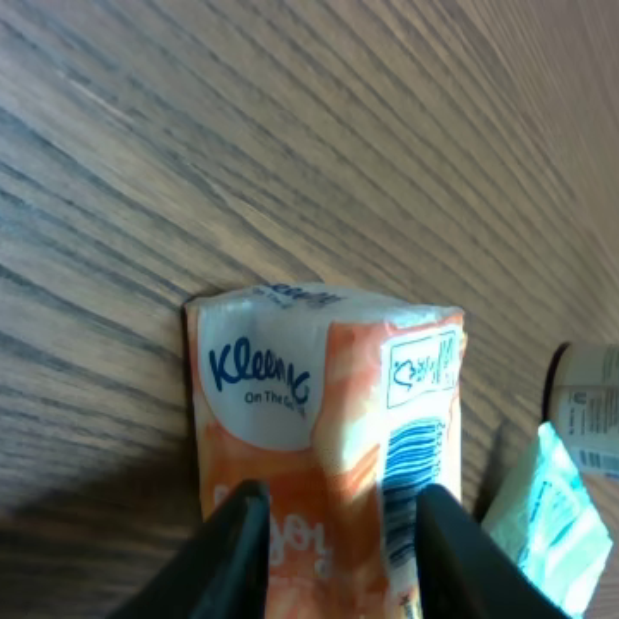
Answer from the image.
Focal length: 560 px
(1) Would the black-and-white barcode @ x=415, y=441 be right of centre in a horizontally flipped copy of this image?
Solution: No
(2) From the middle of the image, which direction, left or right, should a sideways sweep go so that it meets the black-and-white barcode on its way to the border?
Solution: Right
